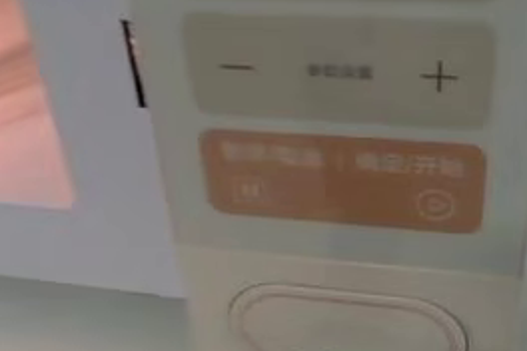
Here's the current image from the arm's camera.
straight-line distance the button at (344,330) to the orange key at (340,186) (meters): 0.04
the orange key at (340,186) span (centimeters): 6
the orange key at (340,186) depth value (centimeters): 16
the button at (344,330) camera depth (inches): 7
